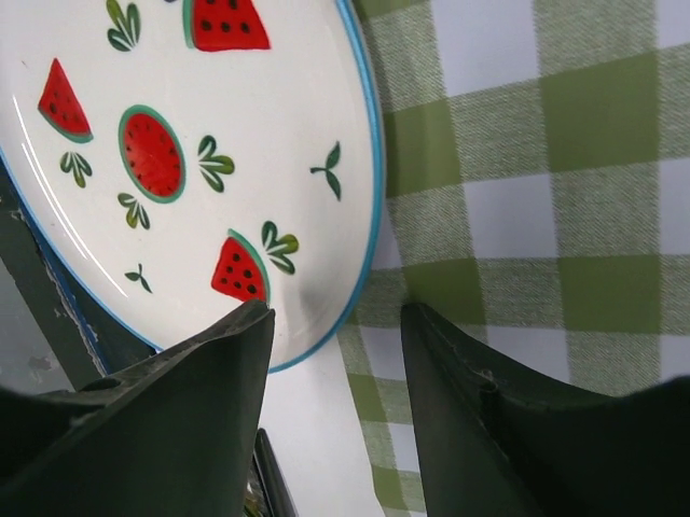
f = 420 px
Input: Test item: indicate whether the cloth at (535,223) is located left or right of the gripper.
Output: right
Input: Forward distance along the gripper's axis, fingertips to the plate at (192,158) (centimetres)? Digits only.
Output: 5.5
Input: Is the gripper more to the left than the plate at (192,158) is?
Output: No.
